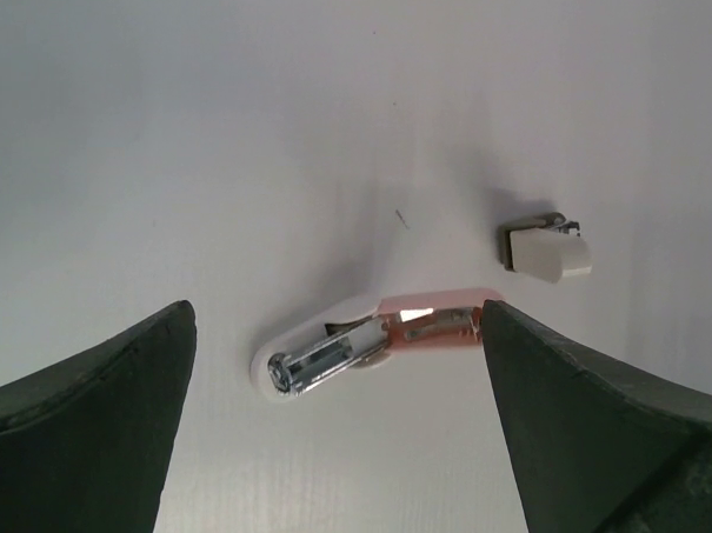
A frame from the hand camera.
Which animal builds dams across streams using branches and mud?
Beavers build dams across streams using branches and mud.

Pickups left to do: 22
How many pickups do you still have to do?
22 pickups

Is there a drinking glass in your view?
No, I don't see a drinking glass.

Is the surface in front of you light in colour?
Yes, it's pale grey-white.

how far sideways is the point at (372, 345) from the tool tip
Answer in centimeters. Leave out the unit. Positive means right.
1.4

Quick one: depth of the point at (372, 345)? Answer in centimeters. Leave out the unit.
22.9

I need the distance from the fingertips to the point at (546, 252). Answer in centimeters. Leave out the unit.
15.2

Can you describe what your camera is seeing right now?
I see a pale, mostly bare surface with a pink and whitish object that has exposed metal parts lying between my two dark gripper fingers. Farther off to the right is a small, pale, blocky object with some dark parts.

